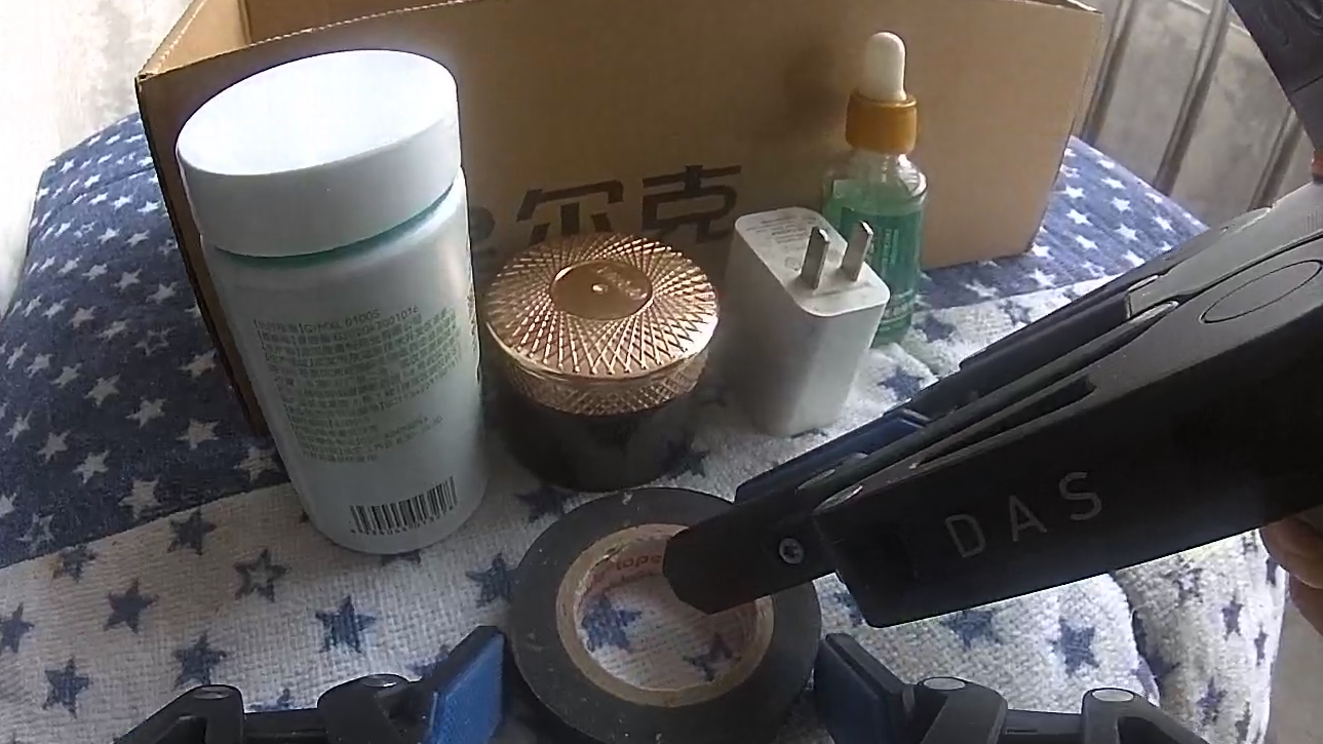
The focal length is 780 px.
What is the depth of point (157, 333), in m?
0.218
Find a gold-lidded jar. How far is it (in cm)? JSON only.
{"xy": [596, 324], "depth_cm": 16.0}
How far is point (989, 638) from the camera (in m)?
0.160
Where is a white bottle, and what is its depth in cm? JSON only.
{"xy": [322, 171], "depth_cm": 9.4}
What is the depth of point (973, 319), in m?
0.229
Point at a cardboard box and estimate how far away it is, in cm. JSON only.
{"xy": [653, 70], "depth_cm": 16.3}
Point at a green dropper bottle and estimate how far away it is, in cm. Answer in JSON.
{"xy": [876, 185], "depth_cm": 18.8}
